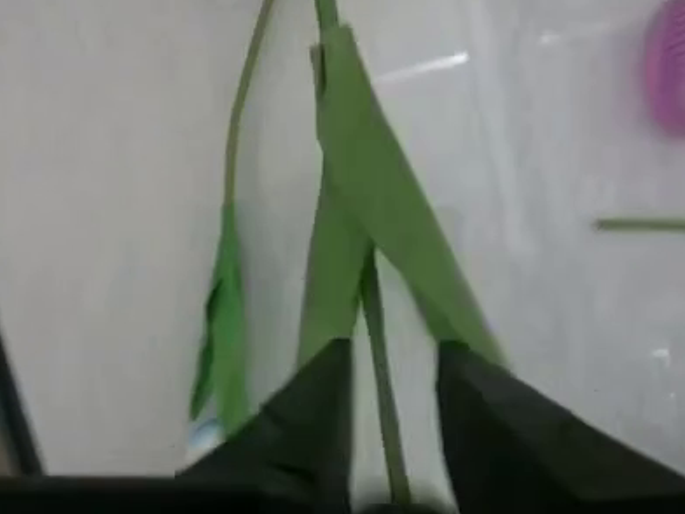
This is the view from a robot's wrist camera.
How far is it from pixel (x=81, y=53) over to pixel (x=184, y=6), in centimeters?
roughly 5.3 cm
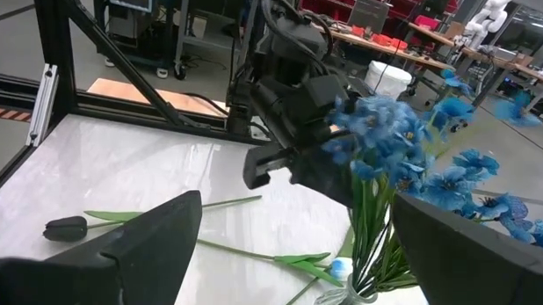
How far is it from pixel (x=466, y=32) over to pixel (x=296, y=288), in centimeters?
roughly 373.8 cm
